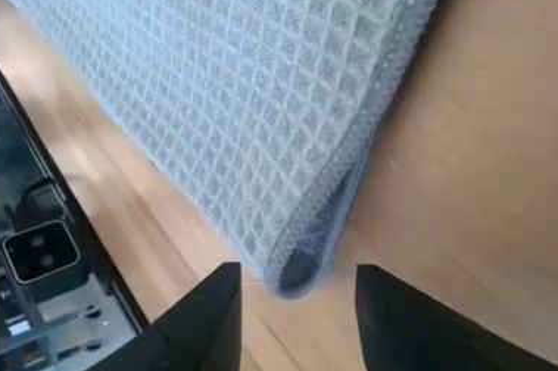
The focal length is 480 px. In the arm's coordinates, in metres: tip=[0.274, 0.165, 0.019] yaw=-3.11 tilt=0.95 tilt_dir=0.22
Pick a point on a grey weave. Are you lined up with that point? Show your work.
Grey weave: pixel (236, 39)
Where the gripper would land if it went straight down: (392, 242)
Offset right in the image ~ -0.062 m
Offset up in the image ~ 0.042 m
Image right, in the arm's axes = (cos(yaw), sin(yaw)) = (cos(-3.11), sin(-3.11)) = (-1.000, -0.032)
Image up, in the arm's axes = (-sin(yaw), cos(yaw)) = (0.032, -1.000)
Move = offset right * image right + offset up * image up = -0.062 * (-1.000, -0.032) + 0.042 * (0.032, -1.000) = (0.063, -0.040) m
Target = tip + move = (0.274, 0.165) + (0.063, -0.040) = (0.337, 0.125) m
Length of the move = sqrt(0.063**2 + (-0.040)**2) = 0.075 m
Lined up (within 0.02 m)? 0.075 >= 0.02, so no
